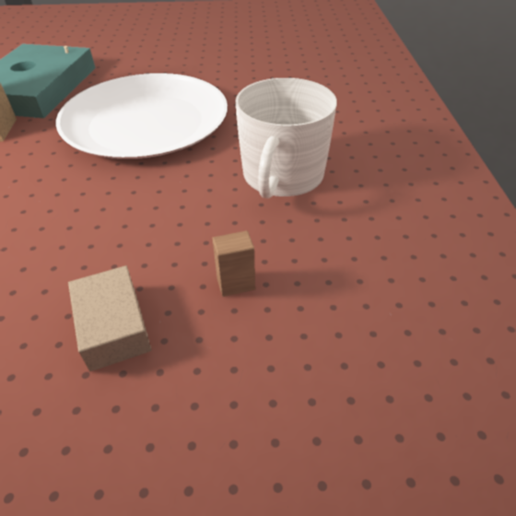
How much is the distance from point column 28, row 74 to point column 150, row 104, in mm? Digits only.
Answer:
175
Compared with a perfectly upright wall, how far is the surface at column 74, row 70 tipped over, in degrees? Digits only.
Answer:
1
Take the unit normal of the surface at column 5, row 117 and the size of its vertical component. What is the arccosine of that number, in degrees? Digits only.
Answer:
90
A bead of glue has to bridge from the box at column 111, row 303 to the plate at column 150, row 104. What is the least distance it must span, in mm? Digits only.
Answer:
172
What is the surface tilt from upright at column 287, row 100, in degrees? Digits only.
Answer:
2
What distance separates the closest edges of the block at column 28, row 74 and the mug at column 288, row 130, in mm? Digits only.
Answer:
286
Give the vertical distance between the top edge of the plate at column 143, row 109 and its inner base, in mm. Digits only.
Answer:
16
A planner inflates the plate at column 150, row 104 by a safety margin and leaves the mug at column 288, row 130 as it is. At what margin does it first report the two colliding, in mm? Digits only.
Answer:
51
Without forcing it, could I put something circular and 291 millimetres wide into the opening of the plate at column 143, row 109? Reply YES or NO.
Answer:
NO
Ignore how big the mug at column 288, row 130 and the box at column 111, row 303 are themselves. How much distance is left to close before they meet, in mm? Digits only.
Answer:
136
